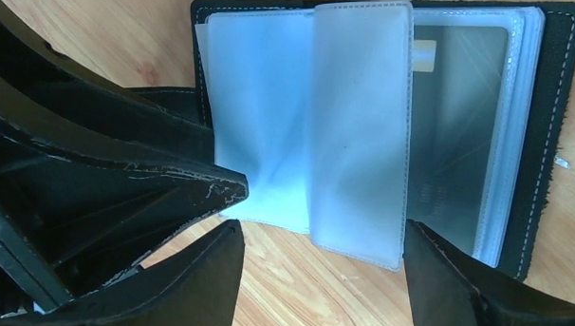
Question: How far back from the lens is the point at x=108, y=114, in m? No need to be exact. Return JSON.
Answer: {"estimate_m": 0.17}

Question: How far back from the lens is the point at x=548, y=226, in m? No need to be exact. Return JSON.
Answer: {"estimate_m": 0.14}

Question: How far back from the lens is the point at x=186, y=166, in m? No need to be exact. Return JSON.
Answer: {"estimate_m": 0.16}

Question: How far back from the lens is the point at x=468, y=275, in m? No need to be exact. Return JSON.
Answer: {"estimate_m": 0.09}

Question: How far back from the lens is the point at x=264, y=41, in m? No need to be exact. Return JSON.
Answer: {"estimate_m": 0.17}

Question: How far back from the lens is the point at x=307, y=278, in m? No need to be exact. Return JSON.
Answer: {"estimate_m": 0.21}

